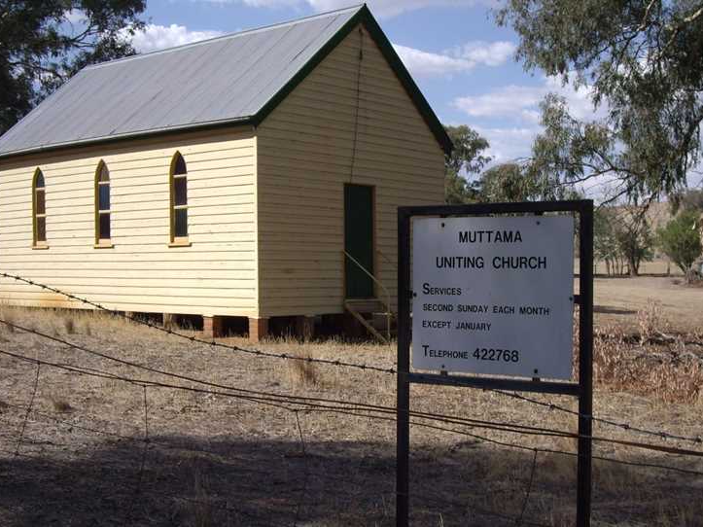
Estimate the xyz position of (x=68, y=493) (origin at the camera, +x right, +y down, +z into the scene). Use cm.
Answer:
(-207, 169, 705)

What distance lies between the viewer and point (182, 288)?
1854cm

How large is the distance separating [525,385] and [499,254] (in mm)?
709

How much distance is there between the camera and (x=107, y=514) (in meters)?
6.53

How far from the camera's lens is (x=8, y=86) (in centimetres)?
3979

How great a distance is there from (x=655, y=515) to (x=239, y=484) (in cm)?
312

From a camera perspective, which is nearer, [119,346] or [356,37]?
[119,346]

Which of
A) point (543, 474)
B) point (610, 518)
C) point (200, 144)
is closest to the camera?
point (610, 518)

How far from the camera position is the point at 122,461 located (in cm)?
809

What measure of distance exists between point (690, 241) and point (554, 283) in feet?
183

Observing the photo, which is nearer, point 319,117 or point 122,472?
point 122,472

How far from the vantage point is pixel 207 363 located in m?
13.9

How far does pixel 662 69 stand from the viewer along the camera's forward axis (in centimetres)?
1965

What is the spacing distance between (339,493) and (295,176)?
11169 millimetres

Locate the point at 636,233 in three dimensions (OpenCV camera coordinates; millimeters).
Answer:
(6221, -648, 20795)

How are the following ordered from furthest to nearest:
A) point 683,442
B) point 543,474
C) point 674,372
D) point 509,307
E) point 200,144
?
point 200,144, point 674,372, point 683,442, point 543,474, point 509,307

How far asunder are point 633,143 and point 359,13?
6.38 m

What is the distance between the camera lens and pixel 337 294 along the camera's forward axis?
18.7 meters

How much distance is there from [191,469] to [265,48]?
44.7 ft

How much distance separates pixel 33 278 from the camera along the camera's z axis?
2253cm

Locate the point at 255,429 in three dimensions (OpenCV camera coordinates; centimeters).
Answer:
(-96, 165, 954)

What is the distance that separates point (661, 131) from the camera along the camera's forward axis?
1995 centimetres

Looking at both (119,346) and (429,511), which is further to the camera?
(119,346)
